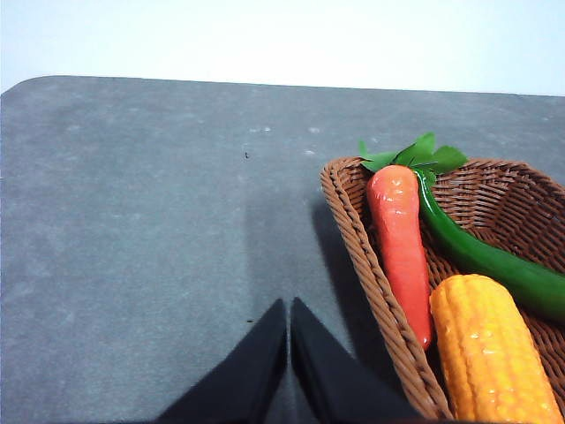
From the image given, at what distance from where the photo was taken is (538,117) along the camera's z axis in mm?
680

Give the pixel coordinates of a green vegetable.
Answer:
(481, 255)

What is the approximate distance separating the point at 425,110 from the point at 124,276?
544 mm

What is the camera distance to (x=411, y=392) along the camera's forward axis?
16.4 centimetres

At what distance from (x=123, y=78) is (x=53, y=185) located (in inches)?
14.26

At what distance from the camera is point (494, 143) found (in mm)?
566

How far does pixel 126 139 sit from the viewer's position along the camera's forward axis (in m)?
0.486

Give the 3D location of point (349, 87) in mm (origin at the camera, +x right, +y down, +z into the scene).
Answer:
(102, -231, 746)

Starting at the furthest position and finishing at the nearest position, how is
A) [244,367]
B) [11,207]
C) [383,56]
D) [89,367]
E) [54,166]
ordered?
[383,56], [54,166], [11,207], [89,367], [244,367]

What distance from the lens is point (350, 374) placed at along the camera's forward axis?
0.267ft

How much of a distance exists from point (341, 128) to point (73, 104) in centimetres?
37.8

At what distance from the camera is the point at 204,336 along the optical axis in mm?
257

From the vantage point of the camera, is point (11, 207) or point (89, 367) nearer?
point (89, 367)

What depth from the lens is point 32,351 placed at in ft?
0.781

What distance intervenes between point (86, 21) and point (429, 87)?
599mm

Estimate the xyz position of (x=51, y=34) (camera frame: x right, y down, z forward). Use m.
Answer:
(-0.381, -0.277, 0.632)

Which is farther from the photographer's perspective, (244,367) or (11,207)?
(11,207)

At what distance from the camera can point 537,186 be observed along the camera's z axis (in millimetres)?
339
